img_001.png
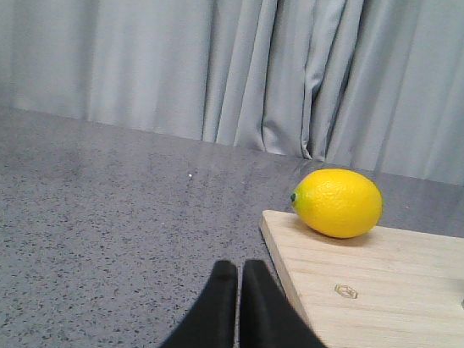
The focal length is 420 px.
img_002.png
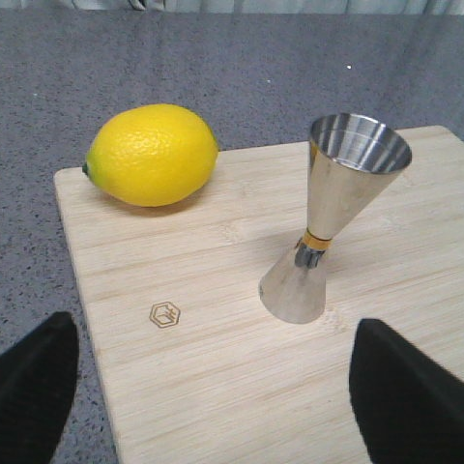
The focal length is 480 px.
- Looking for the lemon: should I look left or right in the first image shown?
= right
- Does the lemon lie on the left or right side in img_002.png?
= left
